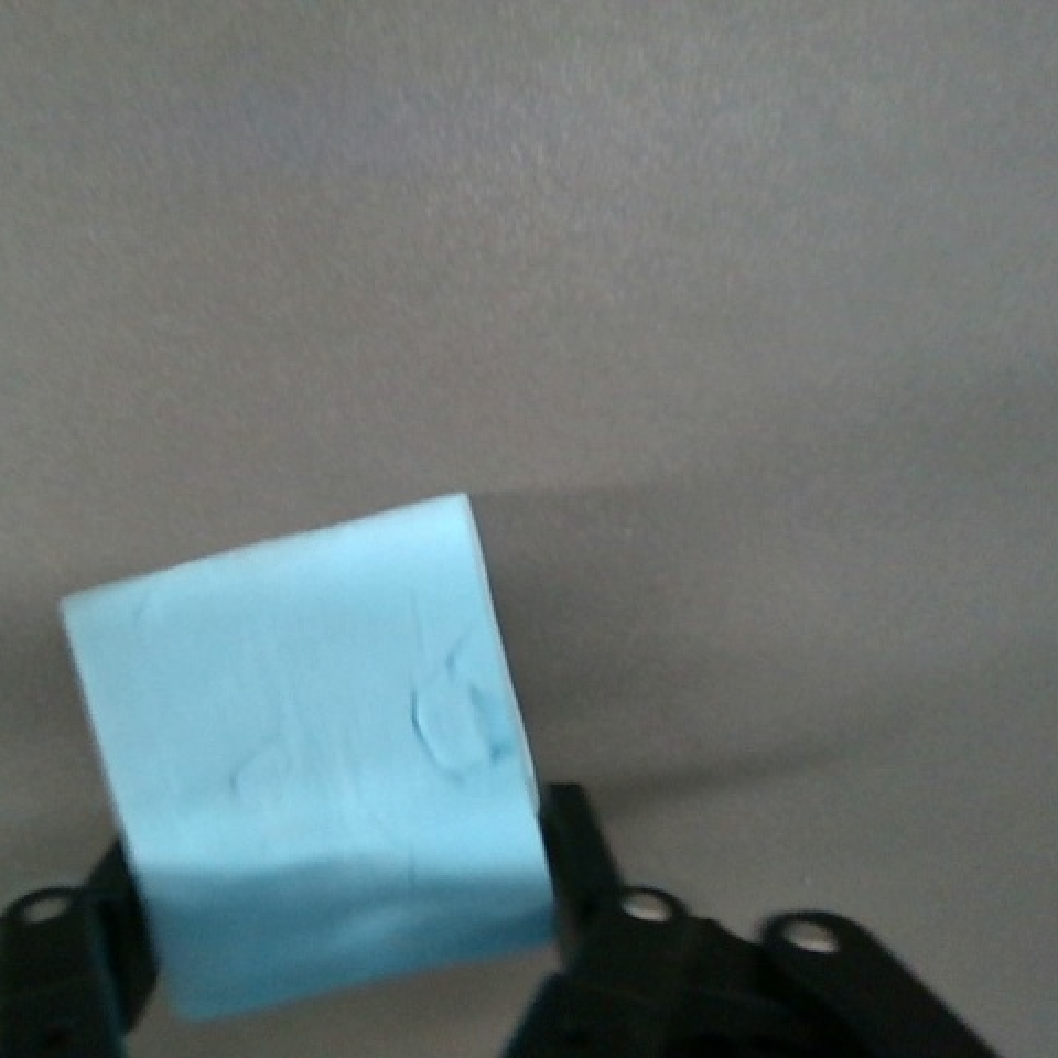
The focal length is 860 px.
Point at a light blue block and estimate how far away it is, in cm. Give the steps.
Pixel: (305, 710)
Edge pixels: (263, 545), (371, 977)
Span in the image = sqrt((371 - 263)^2 + (977 - 545)^2) = 445 px
Actual span ≈ 6.7 cm
Depth = focal length * actual span / span in the image = 860 * 6.7 / 445 = 12.9 cm
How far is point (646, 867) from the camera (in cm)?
18.7
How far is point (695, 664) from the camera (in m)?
0.18
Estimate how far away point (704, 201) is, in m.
0.16
